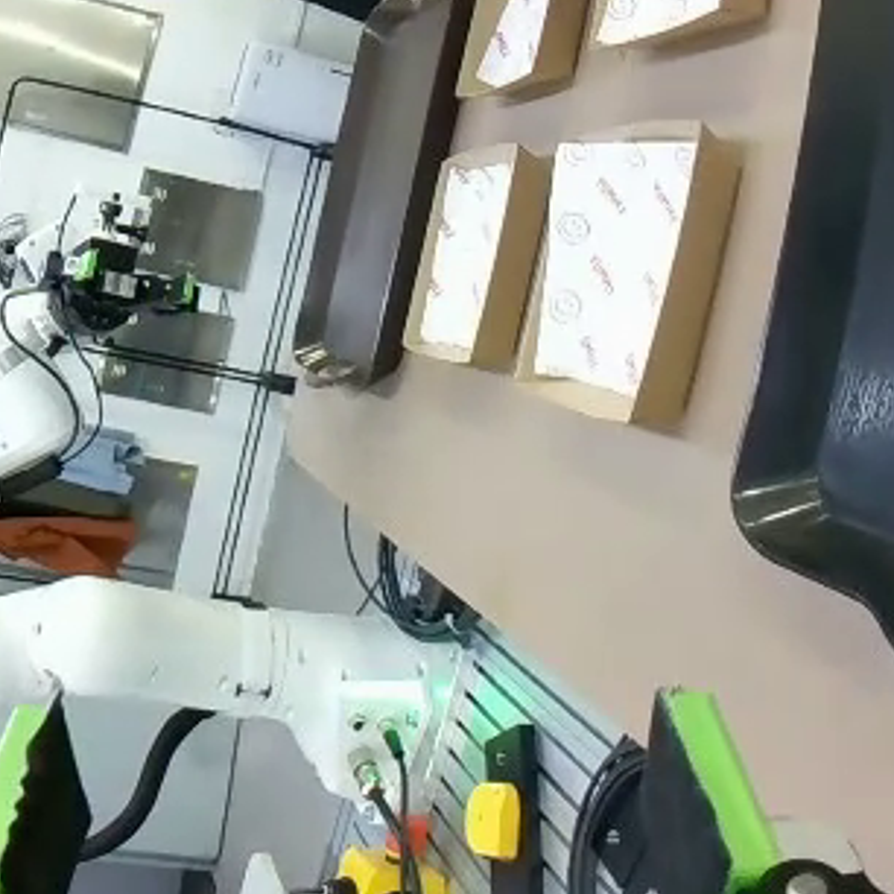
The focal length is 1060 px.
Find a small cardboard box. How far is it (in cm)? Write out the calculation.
Pixel: (492, 267)
Edges: (456, 360), (504, 146)
Span in pixels = sqrt((504 - 456)**2 + (360 - 146)**2) = 219 px
Physical span ~ 14.6 cm
Depth = focal length * physical span / span in pixels = 1060 * 14.6 / 219 = 70.7 cm
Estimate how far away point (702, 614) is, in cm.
43.0
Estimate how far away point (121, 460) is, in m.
4.20
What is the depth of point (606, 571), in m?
0.51
